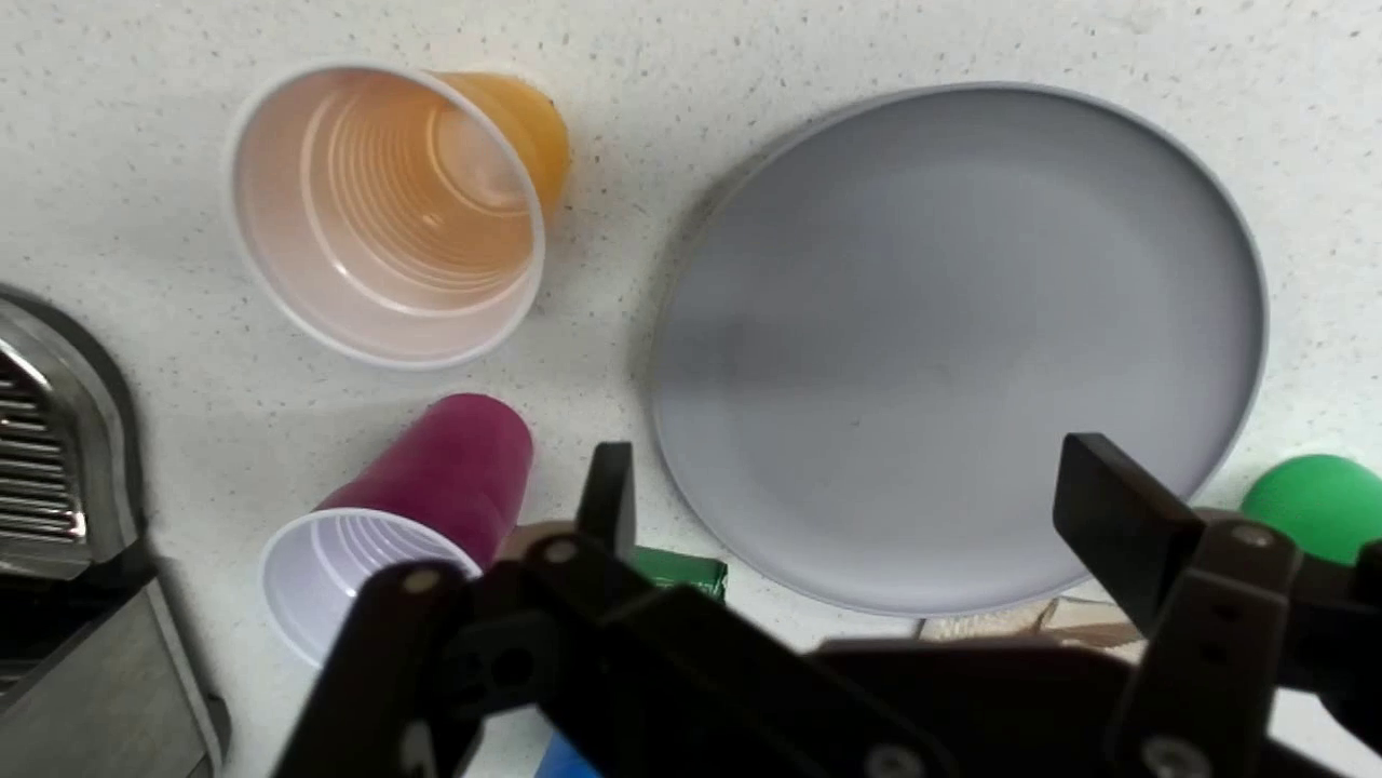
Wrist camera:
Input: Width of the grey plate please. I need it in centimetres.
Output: Just about 27 centimeters.
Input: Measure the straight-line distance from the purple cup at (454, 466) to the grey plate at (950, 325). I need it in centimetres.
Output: About 22 centimeters, straight-line.
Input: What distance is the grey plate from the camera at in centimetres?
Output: Its depth is about 35 centimeters.
